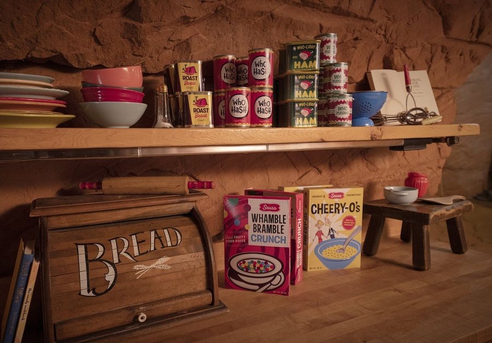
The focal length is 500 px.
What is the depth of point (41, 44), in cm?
136.0
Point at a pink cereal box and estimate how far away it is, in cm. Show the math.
Position in the image: (257, 243)
Edge pixels: (253, 196), (261, 291)
Apparent size = √((261 − 253)² + (291 − 196)²) = 95 px
Physical size ≈ 29.0 cm
Depth = focal length × physical size ÷ apparent size = 500 × 29.0 ÷ 95 = 152.6 cm
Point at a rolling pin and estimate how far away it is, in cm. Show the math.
Position in the image: (146, 185)
Edge pixels: (78, 186), (214, 185)
Apparent size = √((214 − 78)² + (186 − 185)²) = 136 px
Physical size ≈ 38.1 cm
Depth = focal length × physical size ÷ apparent size = 500 × 38.1 ÷ 136 = 140.1 cm
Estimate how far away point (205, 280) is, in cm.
137.6
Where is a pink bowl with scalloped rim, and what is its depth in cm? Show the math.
Position in the image: (115, 76)
Edge pixels: (82, 76), (142, 76)
Apparent size = 142 − 82 = 60 px
Physical size ≈ 16.0 cm
Depth = focal length × physical size ÷ apparent size = 500 × 16.0 ÷ 60 = 133.3 cm
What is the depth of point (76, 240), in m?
1.26
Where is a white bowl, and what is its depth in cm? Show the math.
Position in the image: (113, 112)
Edge pixels: (83, 112), (142, 114)
Apparent size = √((142 − 83)² + (114 − 112)²) = 59 px
Physical size ≈ 15.3 cm
Depth = focal length × physical size ÷ apparent size = 500 × 15.3 ÷ 59 = 129.7 cm
